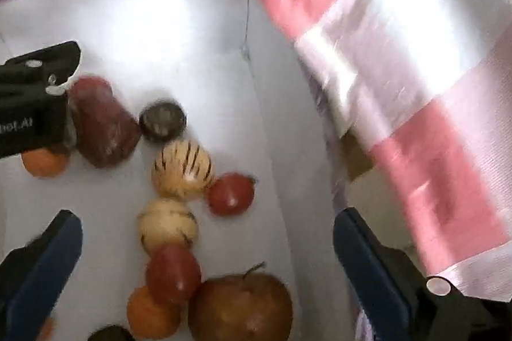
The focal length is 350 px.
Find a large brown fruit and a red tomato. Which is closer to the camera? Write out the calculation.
Large brown fruit: pixel (240, 317), depth ≈ 18.4 cm
Red tomato: pixel (230, 194), depth ≈ 25.4 cm
Comparison: 18.4 < 25.4
Closer to the camera: large brown fruit
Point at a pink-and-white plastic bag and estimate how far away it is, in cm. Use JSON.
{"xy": [481, 24], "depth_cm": 8.7}
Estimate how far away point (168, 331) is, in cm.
20.6
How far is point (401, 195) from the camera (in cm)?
11.5
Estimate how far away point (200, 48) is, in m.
0.35
